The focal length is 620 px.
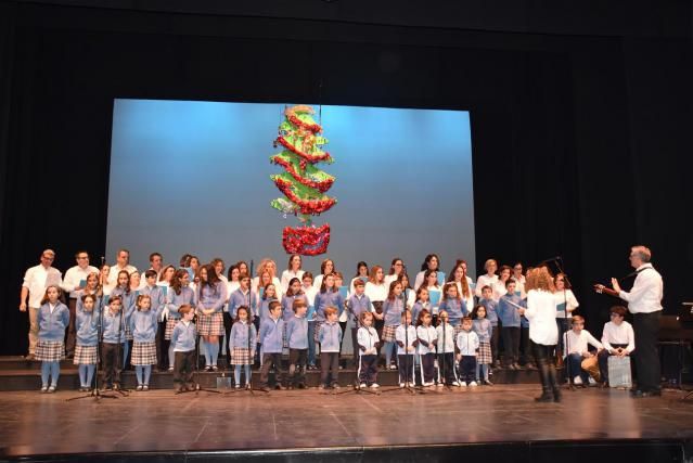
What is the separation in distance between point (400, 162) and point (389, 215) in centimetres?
91

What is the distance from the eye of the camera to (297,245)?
32.3ft

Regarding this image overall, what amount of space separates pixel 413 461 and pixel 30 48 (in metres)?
8.26

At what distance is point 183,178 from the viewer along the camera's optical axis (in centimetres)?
981

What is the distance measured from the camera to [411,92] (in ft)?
32.8

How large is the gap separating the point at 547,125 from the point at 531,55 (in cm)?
123

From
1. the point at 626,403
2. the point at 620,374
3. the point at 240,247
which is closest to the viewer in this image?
the point at 626,403

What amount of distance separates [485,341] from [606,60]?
4.76m

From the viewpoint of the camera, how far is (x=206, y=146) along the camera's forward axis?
9914mm

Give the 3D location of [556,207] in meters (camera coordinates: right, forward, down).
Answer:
(3.31, 9.80, -0.38)

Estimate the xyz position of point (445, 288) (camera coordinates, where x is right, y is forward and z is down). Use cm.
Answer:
(122, 767, 71)

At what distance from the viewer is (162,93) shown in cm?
949

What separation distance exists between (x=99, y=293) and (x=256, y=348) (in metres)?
1.96

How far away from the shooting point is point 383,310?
304 inches

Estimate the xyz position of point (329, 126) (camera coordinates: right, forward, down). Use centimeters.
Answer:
(-28, 1014, -171)

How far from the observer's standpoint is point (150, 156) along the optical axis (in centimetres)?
967

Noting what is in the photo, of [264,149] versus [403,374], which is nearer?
[403,374]

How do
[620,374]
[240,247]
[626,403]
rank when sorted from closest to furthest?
[626,403]
[620,374]
[240,247]

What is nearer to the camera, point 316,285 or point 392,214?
point 316,285

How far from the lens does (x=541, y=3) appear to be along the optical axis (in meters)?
8.40

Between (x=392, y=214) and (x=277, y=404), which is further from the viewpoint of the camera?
(x=392, y=214)

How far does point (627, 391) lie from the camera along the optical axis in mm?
6590

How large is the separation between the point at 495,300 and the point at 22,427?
5.75m
